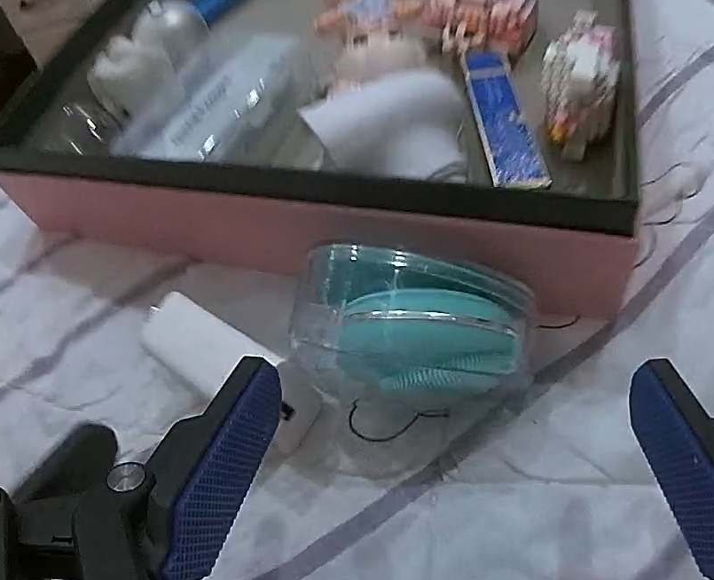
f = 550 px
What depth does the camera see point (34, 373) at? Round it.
about 21cm
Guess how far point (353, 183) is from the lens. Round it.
about 15cm
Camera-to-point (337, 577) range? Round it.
about 15cm
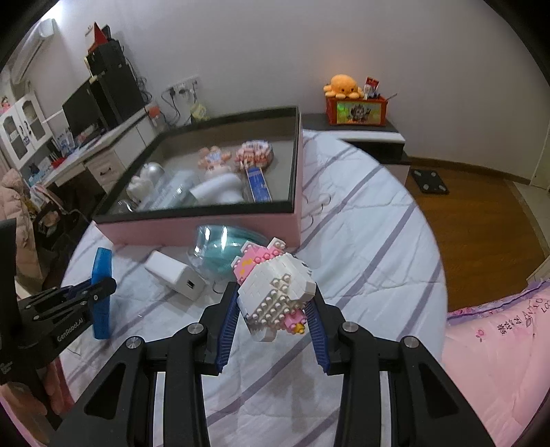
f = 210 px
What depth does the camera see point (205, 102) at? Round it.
about 112cm
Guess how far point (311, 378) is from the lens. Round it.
about 13cm
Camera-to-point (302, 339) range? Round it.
about 15cm
